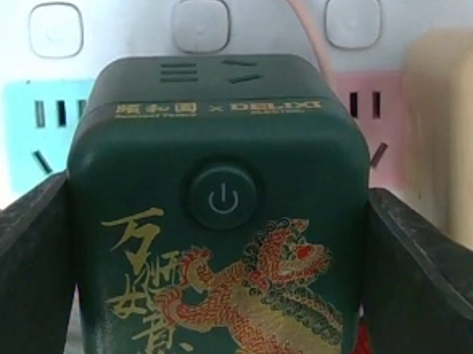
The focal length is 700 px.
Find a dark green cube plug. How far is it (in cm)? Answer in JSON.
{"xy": [219, 153], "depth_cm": 12.6}
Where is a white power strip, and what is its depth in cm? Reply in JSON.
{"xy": [16, 29], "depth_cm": 19.8}
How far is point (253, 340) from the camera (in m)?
0.14
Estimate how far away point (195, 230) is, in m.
0.13
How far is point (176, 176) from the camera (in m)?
0.13
